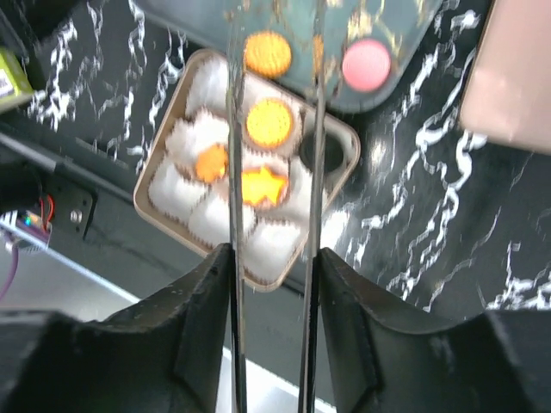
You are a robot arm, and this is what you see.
[INFO] fingertips to the pink cookie at column 367, row 64 along approach axis: 234 mm
[INFO] gripper tip distance to the orange cookie at column 267, row 52: 247 mm
[INFO] the pinkish-brown lid offset from gripper (L/R): 222 mm to the right
[INFO] axial distance tip to the pinkish-brown lid: 209 mm
[INFO] gripper lateral delta to the black cookie at column 333, row 155: 57 mm to the right
